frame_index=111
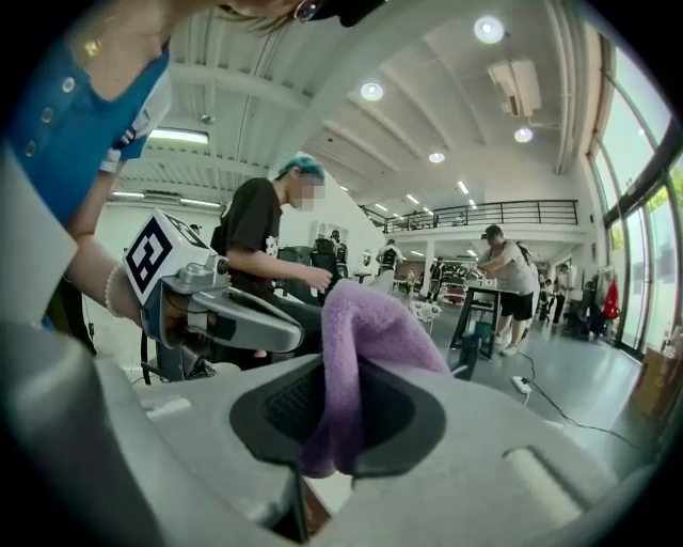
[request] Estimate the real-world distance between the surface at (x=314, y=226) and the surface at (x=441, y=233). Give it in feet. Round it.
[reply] Around 16 ft
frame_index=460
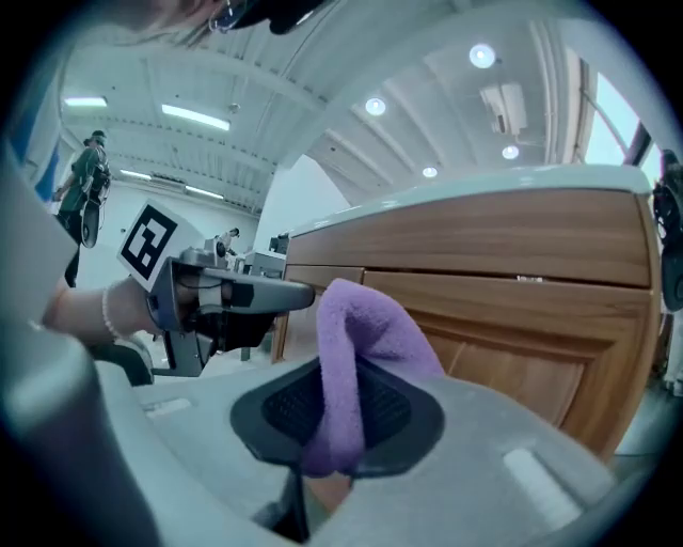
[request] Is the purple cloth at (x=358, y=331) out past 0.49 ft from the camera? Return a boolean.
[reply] False
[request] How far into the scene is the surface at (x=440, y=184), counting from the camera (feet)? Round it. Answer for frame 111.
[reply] Around 17 ft
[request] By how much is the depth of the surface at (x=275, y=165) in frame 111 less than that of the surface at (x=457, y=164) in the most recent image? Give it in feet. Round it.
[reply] 8 ft
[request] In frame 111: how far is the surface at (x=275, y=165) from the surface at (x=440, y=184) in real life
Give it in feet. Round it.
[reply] Around 19 ft
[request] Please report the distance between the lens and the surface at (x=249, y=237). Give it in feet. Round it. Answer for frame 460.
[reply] Around 17 ft
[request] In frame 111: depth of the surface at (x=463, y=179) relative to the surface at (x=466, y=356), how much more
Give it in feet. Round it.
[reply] Around 14 ft
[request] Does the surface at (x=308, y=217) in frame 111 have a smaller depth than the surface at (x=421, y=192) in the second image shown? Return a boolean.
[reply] False
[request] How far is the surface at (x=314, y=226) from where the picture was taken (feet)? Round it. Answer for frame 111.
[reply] Around 13 ft
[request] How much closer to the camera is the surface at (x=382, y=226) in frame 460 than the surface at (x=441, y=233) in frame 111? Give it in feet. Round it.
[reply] 17 ft
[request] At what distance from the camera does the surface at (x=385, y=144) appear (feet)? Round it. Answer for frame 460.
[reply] Around 16 ft
